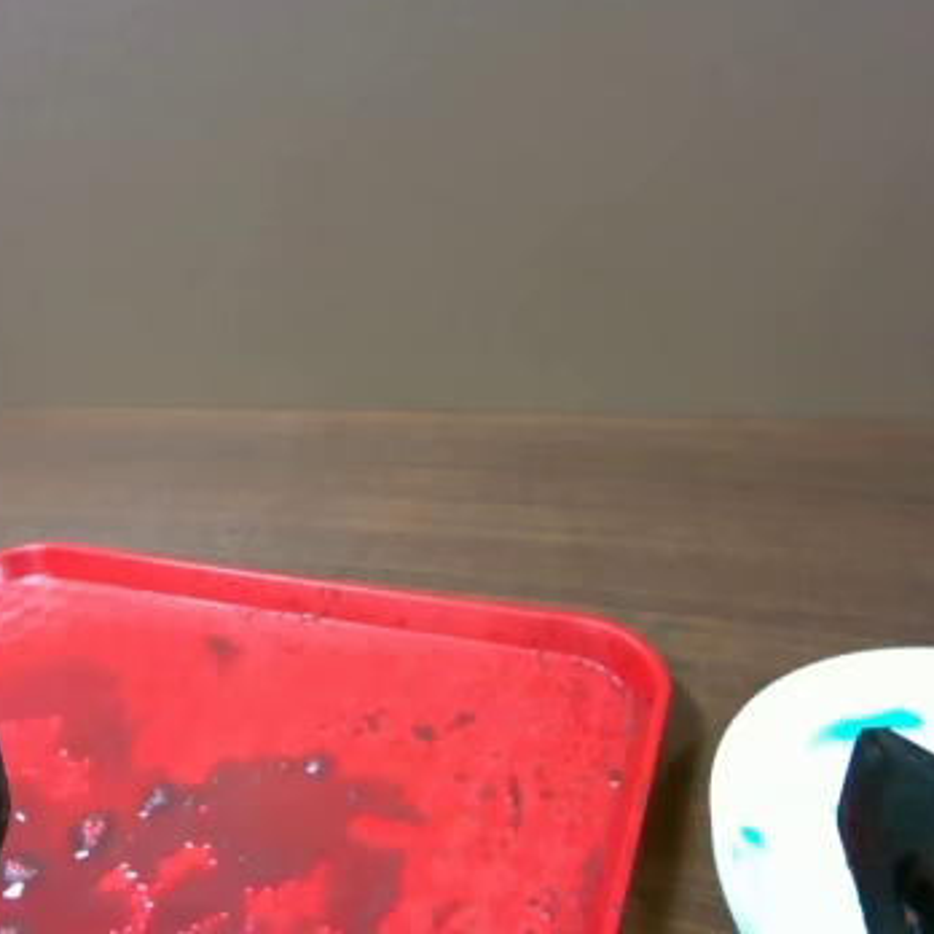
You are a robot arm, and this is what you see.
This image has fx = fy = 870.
<question>Sideways move to line up with the tray near (x=315, y=755), please.
Options: right: 0.045 meters | left: 0.045 meters</question>
<answer>left: 0.045 meters</answer>
<question>Need depth of the tray near (x=315, y=755) from the camera.
Options: 0.076 meters | 0.352 meters | 0.163 meters</question>
<answer>0.352 meters</answer>
